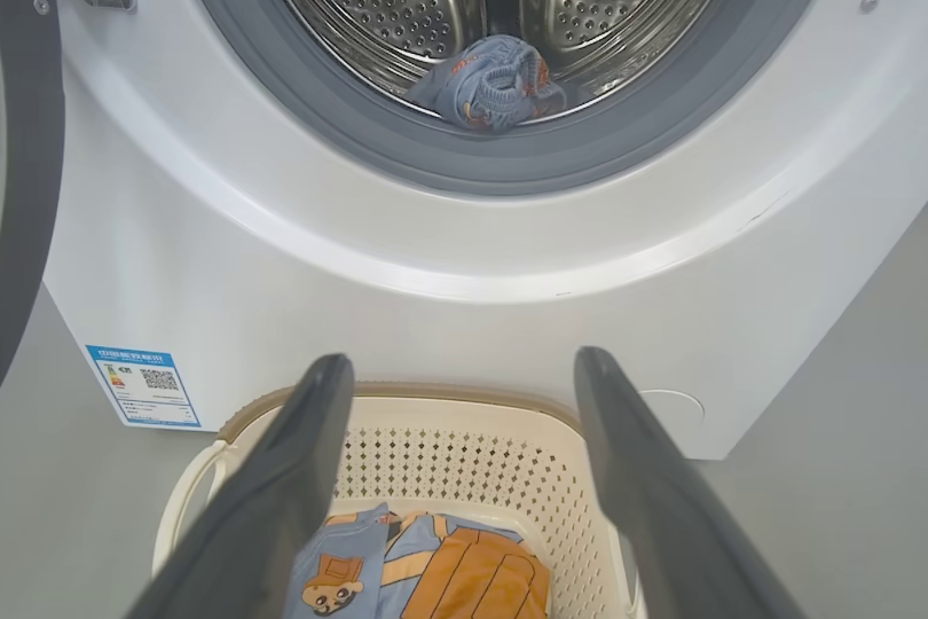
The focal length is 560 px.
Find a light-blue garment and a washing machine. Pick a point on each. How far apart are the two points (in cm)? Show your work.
Light-blue garment: at (492, 89), depth ≈ 37.0 cm
Washing machine: at (84, 59), depth ≈ 29.1 cm
Offset in the image plane ≈ 21.7 cm
Depth offset = 37.0 - 29.1 = 7.9 cm
Straight-line distance = sqrt(offset in the image plane^2 + depth offset^2) = sqrt(21.7^2 + 7.9^2) = 23.1 cm
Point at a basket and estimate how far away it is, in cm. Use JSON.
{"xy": [461, 451], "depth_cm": 47.7}
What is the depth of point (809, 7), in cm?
29.4
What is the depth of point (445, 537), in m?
0.45
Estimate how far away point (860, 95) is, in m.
0.32
